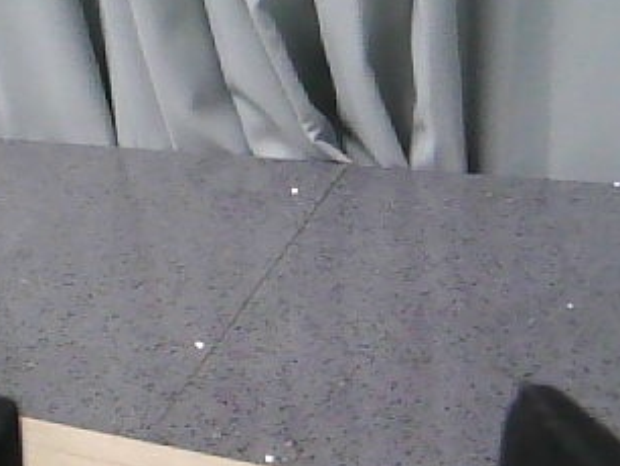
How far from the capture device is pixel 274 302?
57.6 cm

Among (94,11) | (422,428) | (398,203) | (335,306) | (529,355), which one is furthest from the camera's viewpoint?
(94,11)

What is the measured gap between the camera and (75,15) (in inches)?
30.06

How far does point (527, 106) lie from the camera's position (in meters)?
0.687

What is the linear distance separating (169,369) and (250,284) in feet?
0.284

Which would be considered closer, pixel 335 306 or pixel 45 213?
pixel 335 306

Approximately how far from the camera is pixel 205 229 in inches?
26.04

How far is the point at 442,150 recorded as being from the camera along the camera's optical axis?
2.262ft

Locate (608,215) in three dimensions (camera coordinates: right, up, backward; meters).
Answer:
(0.185, 0.011, -0.624)

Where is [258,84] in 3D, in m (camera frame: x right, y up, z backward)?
(-0.038, 0.108, -0.715)

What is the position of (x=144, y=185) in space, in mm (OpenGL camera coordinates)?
(-122, 35, -729)

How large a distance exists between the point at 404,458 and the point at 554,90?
320mm

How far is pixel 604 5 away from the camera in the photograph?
2.055ft

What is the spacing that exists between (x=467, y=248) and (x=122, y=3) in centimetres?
31.6

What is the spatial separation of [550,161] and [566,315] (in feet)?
0.618

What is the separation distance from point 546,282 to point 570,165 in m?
0.152

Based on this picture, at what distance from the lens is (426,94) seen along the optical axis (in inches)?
26.33

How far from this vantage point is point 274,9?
0.661 metres

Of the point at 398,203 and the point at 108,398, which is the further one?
the point at 398,203

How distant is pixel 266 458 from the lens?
462mm

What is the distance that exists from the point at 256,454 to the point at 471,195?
27.1 centimetres

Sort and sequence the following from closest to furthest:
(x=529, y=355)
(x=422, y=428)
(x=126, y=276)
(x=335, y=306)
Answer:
1. (x=422, y=428)
2. (x=529, y=355)
3. (x=335, y=306)
4. (x=126, y=276)

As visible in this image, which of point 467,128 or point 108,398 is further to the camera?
point 467,128
